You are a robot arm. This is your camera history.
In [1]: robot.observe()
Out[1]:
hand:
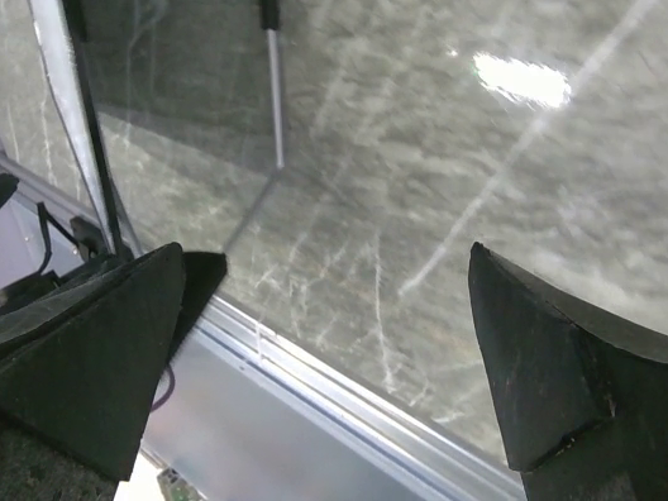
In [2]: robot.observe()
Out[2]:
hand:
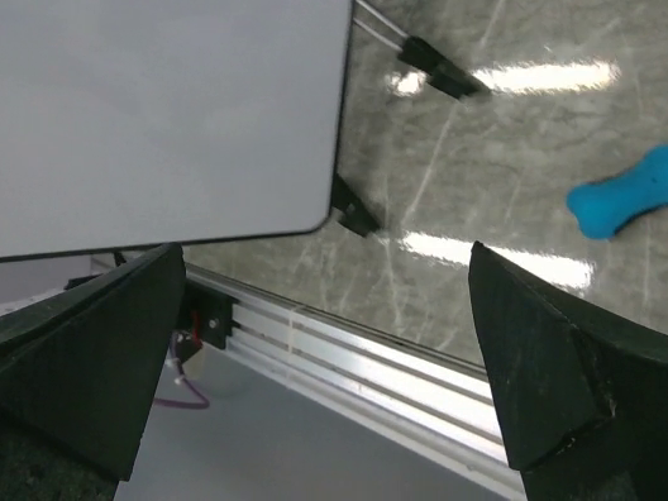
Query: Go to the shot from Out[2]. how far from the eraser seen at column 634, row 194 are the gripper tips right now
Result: The gap is 0.242 m.
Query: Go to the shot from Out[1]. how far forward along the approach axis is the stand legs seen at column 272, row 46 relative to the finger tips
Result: About 0.180 m along the axis.
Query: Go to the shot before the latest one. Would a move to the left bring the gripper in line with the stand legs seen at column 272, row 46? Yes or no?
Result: Yes.
